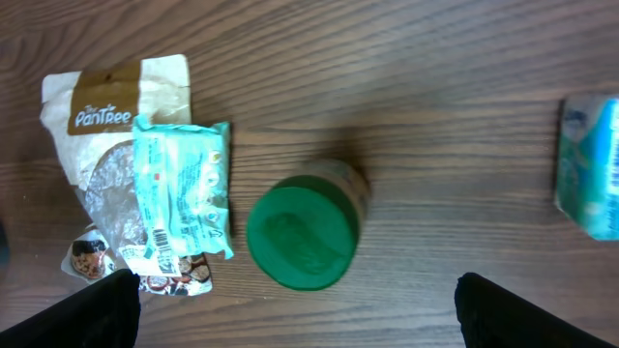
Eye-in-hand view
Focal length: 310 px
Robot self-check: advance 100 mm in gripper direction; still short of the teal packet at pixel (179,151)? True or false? True
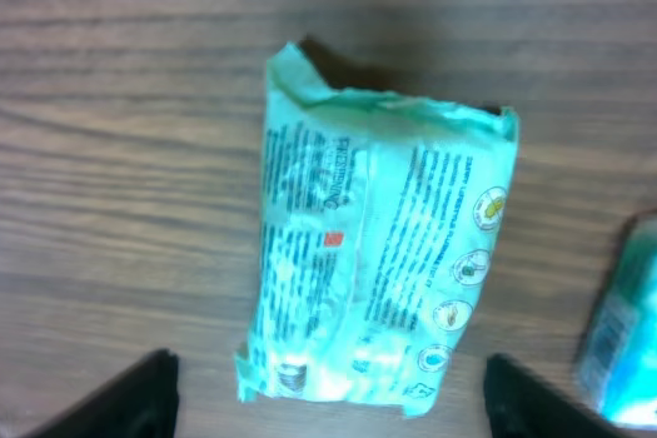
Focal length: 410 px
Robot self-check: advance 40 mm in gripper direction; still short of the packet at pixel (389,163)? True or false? False
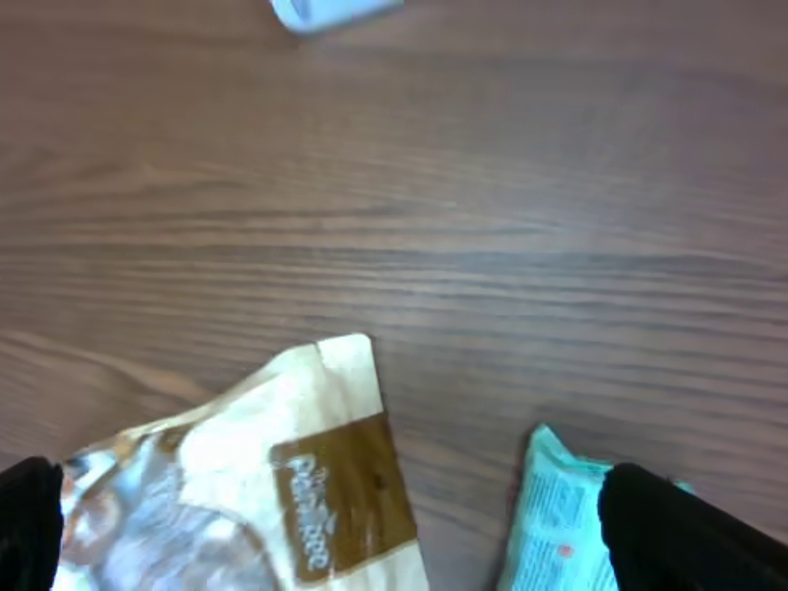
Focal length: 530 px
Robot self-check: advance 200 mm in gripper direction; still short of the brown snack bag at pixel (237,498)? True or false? False
